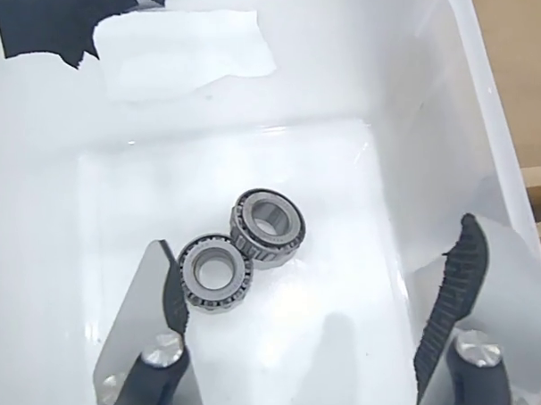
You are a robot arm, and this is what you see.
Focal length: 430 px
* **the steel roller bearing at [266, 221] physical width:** 3.6 cm
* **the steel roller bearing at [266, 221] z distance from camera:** 22.4 cm
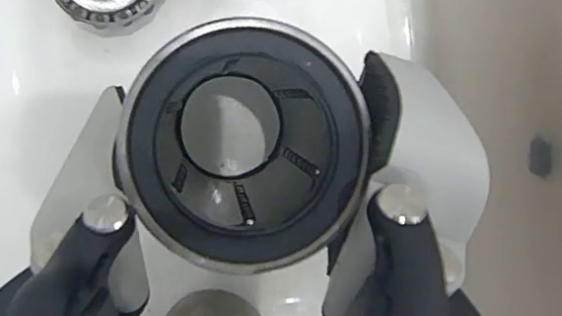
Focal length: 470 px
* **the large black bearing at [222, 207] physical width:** 5.1 cm
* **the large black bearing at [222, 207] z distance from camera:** 10.3 cm
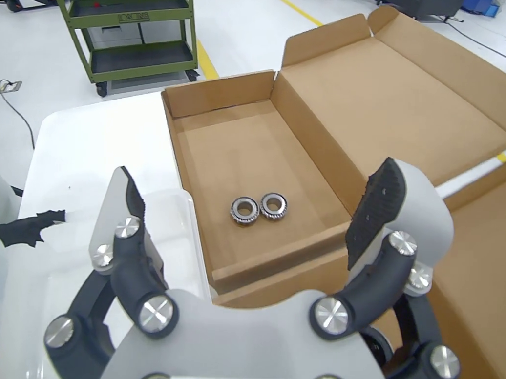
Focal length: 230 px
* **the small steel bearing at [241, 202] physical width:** 3.6 cm
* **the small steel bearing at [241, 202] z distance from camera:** 31.1 cm
